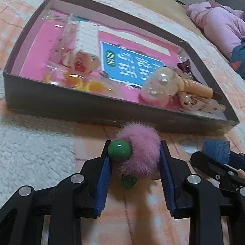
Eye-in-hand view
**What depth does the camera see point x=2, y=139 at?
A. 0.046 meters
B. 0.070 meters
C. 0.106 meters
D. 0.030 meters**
C.

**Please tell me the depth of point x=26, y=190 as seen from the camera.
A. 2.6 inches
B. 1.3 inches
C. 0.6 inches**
A.

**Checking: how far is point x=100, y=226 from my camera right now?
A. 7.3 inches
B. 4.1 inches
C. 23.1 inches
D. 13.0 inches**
B.

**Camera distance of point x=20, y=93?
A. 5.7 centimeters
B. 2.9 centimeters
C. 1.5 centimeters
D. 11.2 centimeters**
D.

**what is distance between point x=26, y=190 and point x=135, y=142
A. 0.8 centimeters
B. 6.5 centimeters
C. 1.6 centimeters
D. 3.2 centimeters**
B.

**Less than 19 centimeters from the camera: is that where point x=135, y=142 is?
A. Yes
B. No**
A.

